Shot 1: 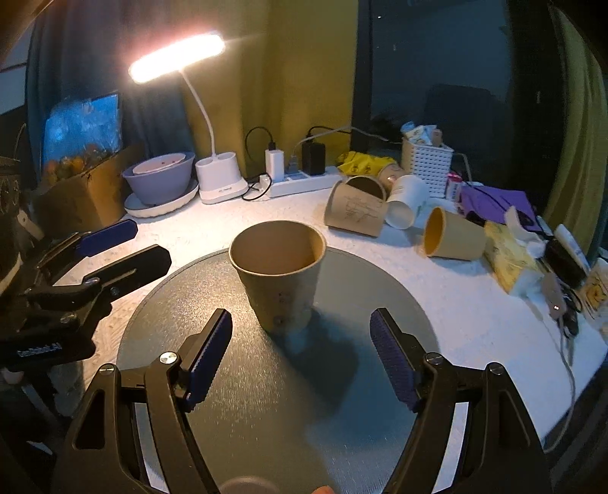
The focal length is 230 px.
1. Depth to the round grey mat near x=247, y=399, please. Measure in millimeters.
151
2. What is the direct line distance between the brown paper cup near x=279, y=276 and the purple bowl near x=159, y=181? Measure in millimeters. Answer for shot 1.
363
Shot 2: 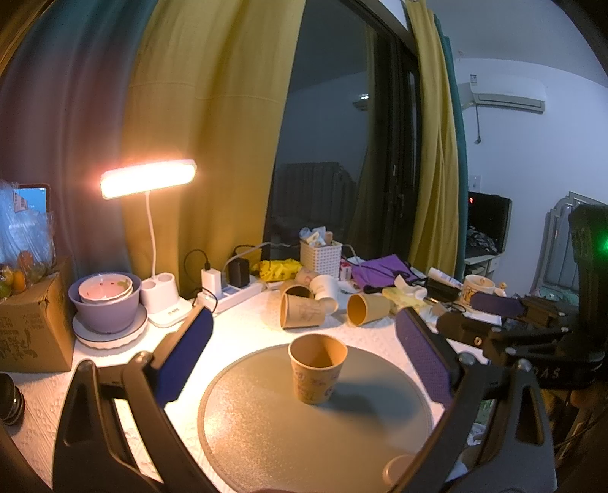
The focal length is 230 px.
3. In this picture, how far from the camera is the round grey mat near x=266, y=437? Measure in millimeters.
203
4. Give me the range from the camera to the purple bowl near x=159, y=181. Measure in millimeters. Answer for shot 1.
368
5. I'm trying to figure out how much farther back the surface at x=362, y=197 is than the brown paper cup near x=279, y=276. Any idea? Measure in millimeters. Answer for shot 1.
164
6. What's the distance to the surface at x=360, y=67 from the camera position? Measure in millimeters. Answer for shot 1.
406
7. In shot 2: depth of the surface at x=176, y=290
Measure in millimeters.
465
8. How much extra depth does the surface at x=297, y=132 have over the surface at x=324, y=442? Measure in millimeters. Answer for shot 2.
840
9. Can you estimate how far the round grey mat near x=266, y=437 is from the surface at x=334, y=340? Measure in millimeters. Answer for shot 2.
156
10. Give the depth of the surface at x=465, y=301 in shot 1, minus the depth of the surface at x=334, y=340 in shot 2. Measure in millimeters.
-65
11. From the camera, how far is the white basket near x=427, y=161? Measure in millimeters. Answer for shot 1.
415
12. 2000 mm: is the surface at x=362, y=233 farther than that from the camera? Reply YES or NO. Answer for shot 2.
NO
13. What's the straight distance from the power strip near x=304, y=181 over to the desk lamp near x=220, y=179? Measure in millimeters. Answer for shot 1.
176
